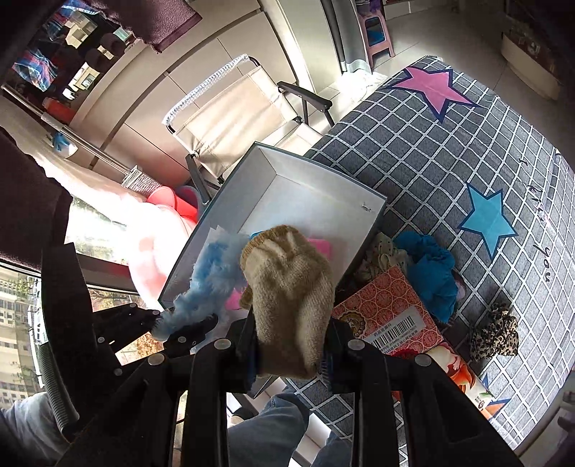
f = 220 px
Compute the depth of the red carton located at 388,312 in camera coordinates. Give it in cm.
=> I'd estimate 15.3 cm.
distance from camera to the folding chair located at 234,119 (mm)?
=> About 687 mm from the camera.
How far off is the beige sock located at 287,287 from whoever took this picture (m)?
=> That's 0.094 m.
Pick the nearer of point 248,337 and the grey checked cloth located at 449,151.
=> Point 248,337.
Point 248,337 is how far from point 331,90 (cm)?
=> I'd say 146.4 cm.
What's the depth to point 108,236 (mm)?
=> About 922 mm.
